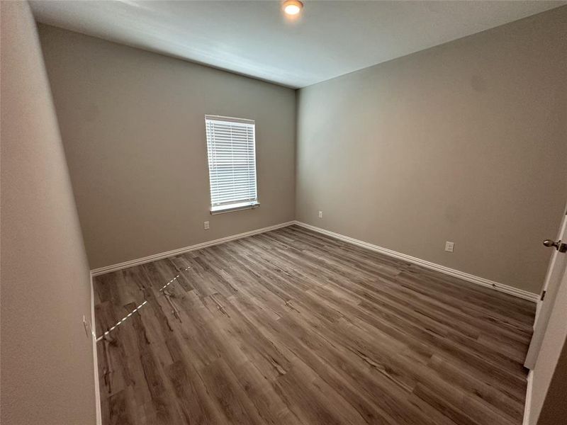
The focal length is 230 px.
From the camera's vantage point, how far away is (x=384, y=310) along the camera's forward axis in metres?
2.11

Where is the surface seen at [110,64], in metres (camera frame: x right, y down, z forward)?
(-1.89, -1.62, 2.48)

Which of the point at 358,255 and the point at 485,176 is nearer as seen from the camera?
the point at 485,176

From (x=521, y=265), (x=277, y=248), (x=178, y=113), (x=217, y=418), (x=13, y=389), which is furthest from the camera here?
(x=277, y=248)

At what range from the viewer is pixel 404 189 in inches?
119

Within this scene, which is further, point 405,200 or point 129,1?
point 405,200

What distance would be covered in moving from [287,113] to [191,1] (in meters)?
2.49

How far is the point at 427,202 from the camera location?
9.31 ft

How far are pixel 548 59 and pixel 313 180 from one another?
2.94 meters

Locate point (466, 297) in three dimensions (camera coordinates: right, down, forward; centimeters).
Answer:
(185, 86, 230)

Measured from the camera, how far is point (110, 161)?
2.62 meters

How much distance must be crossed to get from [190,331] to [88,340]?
658mm

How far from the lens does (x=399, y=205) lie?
3098 millimetres

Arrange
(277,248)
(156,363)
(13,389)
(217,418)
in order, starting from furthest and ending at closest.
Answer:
(277,248)
(156,363)
(217,418)
(13,389)

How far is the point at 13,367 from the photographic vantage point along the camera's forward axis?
417 millimetres

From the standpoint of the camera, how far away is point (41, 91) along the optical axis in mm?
1461

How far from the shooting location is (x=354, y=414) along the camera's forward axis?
1.27 metres

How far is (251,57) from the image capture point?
2.78m

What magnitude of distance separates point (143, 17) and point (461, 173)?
11.6 ft

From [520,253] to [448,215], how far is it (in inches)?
27.2

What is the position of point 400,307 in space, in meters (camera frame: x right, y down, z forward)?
(1.11, 0.90, 2.15)

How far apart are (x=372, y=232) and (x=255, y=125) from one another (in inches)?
100
